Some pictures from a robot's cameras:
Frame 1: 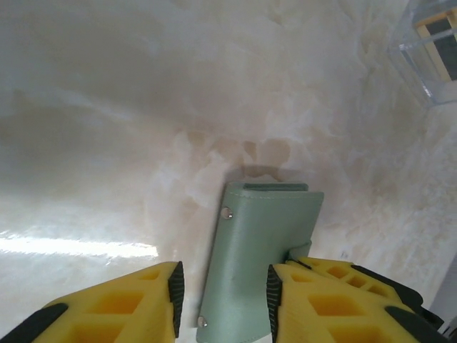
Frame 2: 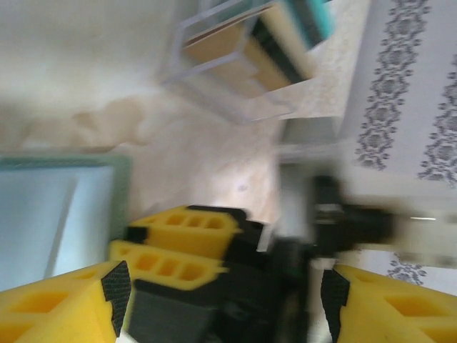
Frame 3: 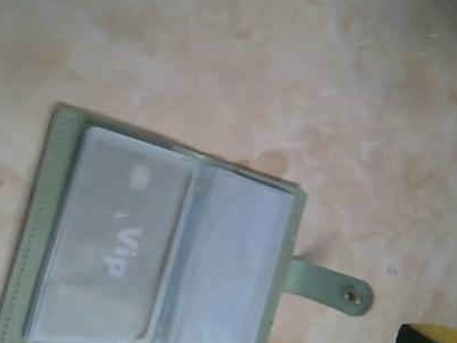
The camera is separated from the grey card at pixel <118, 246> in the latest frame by 19 cm.
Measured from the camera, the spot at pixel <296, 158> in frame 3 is 27 cm away.
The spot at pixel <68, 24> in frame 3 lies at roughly 18 cm from the camera.
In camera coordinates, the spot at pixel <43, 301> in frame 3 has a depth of 18 cm.
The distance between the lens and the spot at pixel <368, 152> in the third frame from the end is 24 cm.
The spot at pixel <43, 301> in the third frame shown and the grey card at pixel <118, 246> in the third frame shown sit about 4 cm from each other.
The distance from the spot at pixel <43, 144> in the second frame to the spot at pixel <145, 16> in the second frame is 8 cm.
